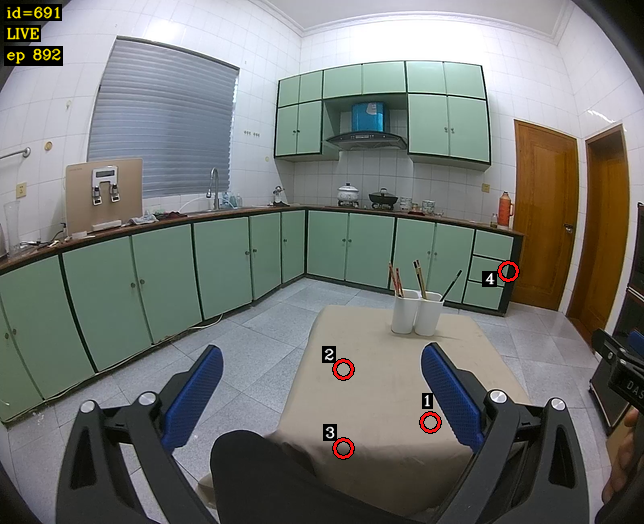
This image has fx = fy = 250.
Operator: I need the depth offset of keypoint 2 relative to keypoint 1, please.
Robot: Around 174 millimeters
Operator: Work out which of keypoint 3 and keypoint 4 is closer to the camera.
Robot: Keypoint 3
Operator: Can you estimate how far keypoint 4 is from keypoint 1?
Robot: Around 1974 millimeters
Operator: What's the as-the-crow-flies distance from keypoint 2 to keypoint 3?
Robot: Around 223 millimeters
